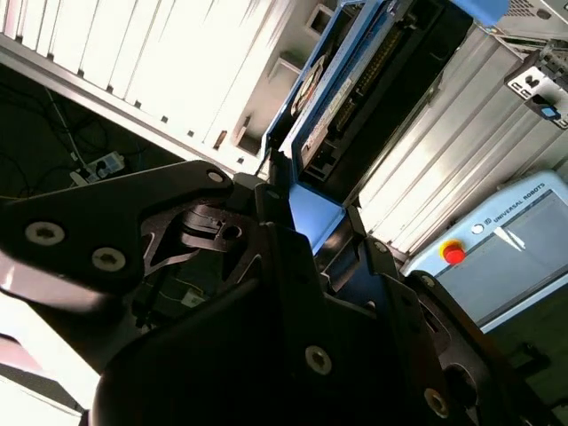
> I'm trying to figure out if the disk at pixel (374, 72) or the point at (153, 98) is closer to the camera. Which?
disk at pixel (374, 72)
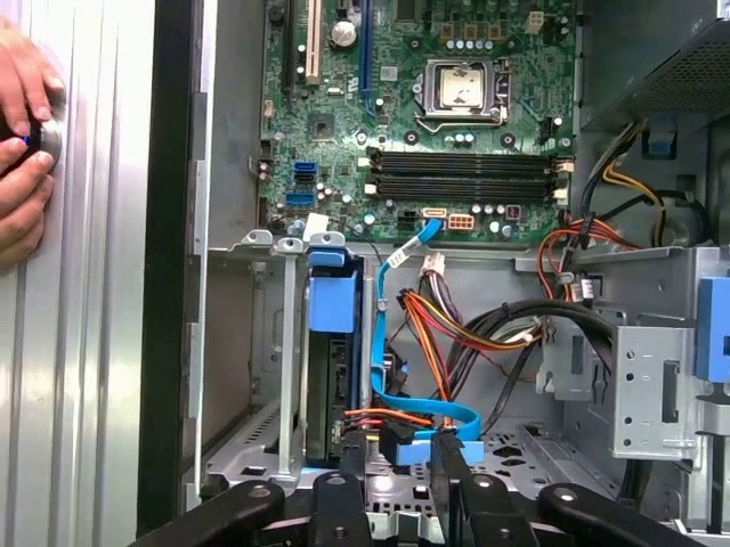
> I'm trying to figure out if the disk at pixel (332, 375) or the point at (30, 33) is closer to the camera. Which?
disk at pixel (332, 375)
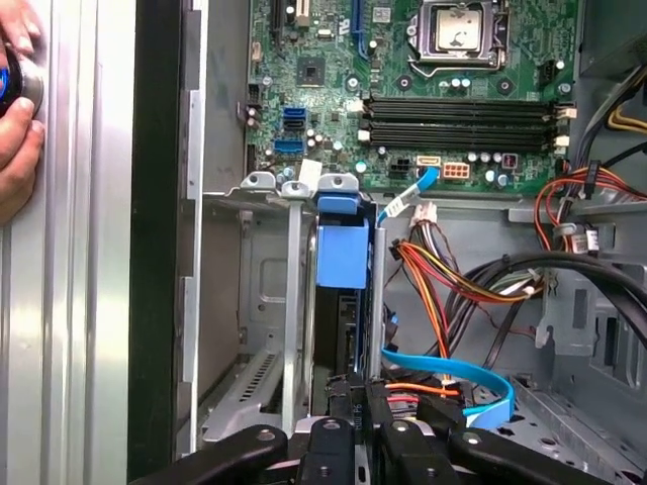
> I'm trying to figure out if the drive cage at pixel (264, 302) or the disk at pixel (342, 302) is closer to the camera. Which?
disk
